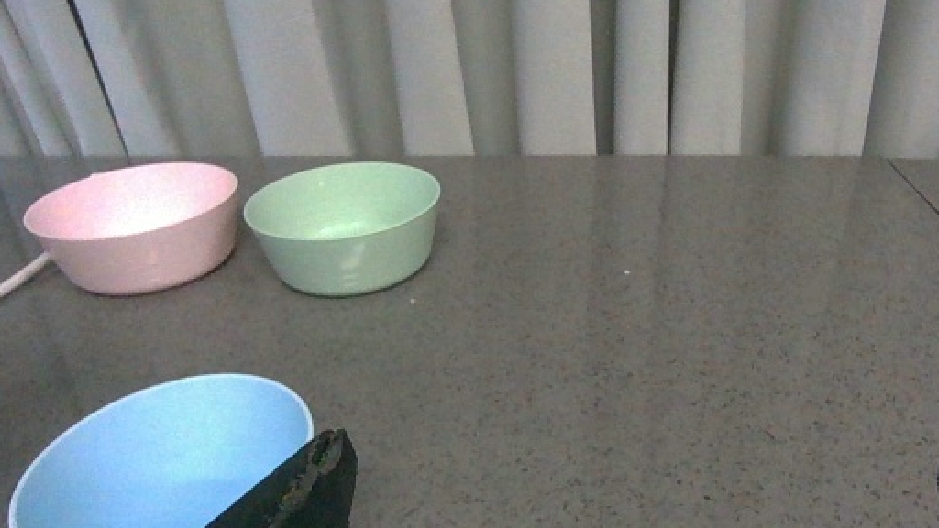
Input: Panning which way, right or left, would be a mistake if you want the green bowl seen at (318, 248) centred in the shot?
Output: Right.
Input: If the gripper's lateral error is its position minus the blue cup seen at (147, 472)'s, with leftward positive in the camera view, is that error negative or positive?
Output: Negative.
